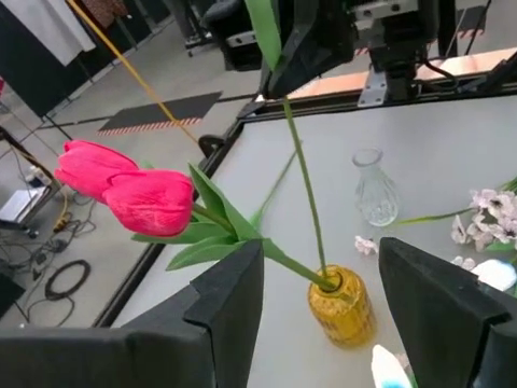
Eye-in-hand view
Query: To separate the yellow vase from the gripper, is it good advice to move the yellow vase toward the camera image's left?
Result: No.
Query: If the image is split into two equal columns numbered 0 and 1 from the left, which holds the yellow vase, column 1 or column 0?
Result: Column 1.
